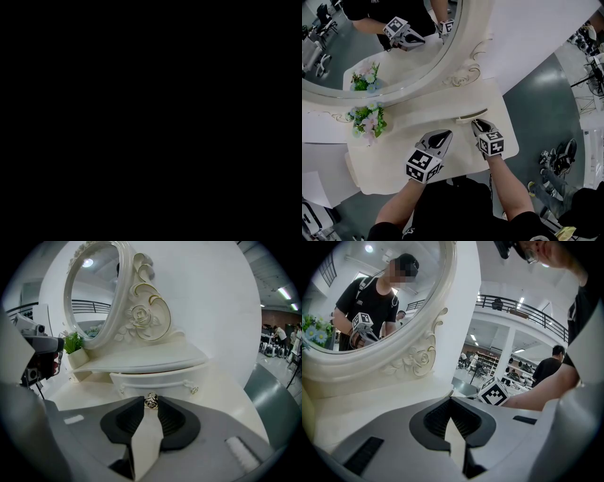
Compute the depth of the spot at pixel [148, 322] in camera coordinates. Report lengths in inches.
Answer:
7.4 inches.
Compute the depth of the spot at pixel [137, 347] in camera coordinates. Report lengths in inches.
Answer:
10.0 inches.
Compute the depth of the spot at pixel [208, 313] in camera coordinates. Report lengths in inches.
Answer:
6.2 inches.
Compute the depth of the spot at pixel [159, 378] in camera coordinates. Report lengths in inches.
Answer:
4.5 inches.
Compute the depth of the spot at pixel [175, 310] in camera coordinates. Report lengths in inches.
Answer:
6.8 inches.
